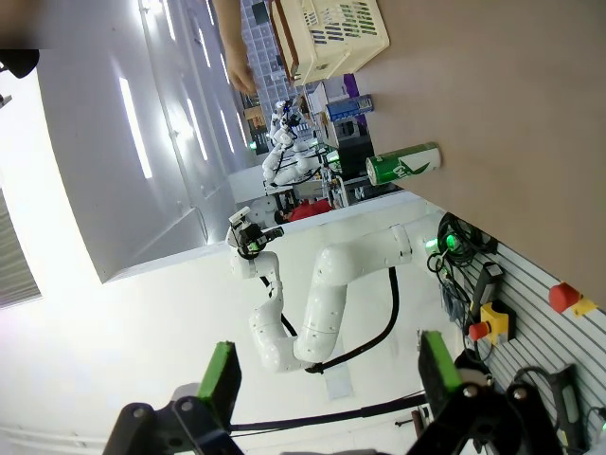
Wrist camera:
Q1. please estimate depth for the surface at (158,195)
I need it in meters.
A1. I'd say 3.086 meters.

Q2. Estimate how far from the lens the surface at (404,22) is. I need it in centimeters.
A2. The surface at (404,22) sits about 51.3 centimeters away.

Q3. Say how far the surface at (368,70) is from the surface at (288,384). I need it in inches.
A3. ~75.6 inches

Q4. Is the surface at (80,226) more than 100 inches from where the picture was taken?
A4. Nope.

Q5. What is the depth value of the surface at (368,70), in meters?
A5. Looks like 0.827 meters.

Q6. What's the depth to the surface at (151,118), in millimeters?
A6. Roughly 3135 millimeters.

